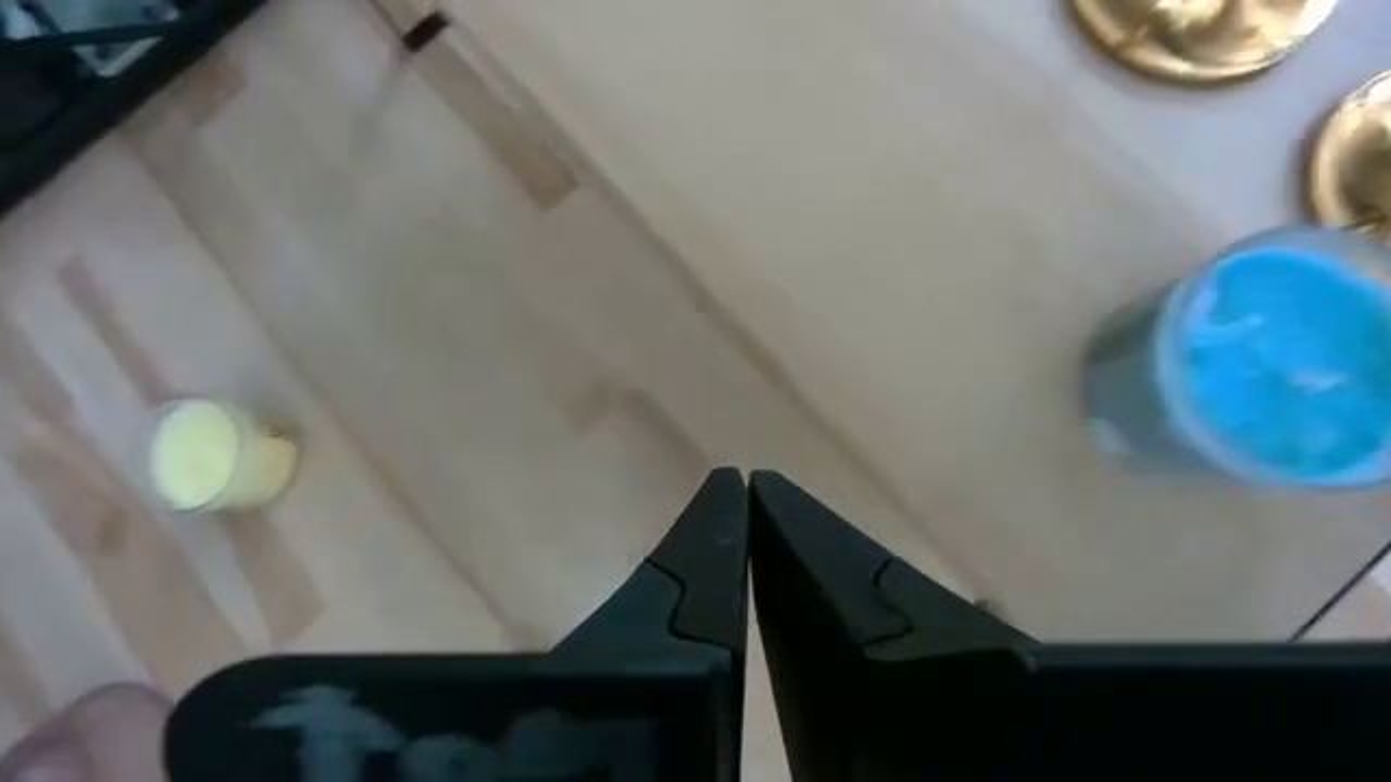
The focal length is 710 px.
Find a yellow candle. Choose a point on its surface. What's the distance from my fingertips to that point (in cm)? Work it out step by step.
Where the fingertips would meet: at (760, 507), depth ≈ 10.9 cm
Yellow candle: at (224, 459), depth ≈ 30.2 cm
Ahead = object depth - fingertip depth = 30.2 - 10.9 = 19.3 cm
Right of the fingertips ≈ -21.1 cm
Down from the fingertips ≈ 1.3 cm
Straight-line distance = sqrt(ahead^2 + right^2 + down^2) = sqrt(19.3^2 + (-21.1)^2 + 1.3^2) = 28.6 cm
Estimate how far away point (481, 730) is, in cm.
3.4
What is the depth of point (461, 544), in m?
0.329
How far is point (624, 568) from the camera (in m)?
0.322
